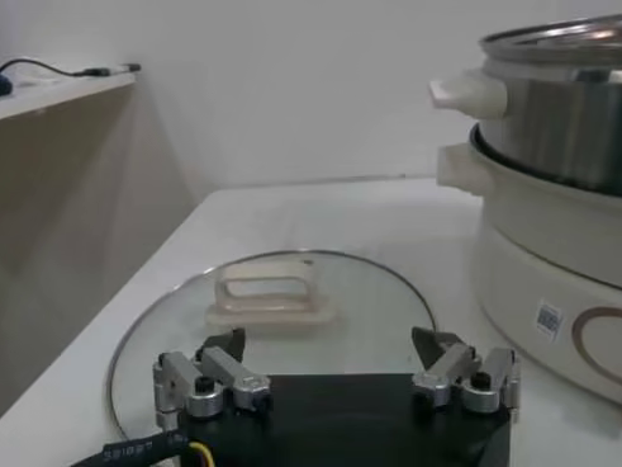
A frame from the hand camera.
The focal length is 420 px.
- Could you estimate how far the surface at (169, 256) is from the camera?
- around 0.533 m
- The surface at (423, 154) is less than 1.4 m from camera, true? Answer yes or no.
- yes
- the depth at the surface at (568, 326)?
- around 0.263 m
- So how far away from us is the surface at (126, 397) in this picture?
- around 0.325 m
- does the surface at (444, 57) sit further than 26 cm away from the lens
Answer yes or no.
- yes
